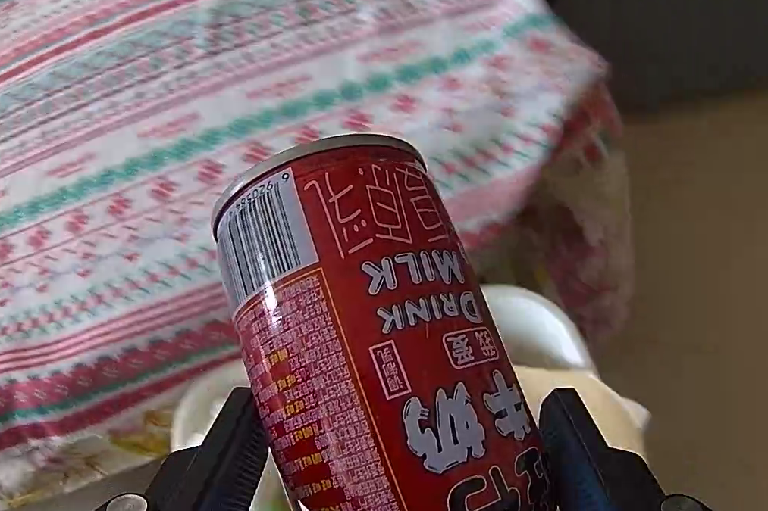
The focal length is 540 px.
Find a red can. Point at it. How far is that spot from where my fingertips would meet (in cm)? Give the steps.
Where the fingertips would meet: pixel (410, 392), depth ≈ 12.9 cm
Red can: pixel (405, 446), depth ≈ 8.7 cm
Forward = object depth − fingertip depth = 8.7 − 12.9 = -4.2 cm
Right of the fingertips ≈ -0.1 cm
Down from the fingertips ≈ -0.2 cm
Distance = √(forward² + right² + down²) = √((-4.2)² + (-0.1)² + (-0.2)²) = 4.2 cm
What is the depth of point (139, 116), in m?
0.297
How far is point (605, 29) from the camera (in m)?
0.497
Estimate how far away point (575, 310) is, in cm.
41.5
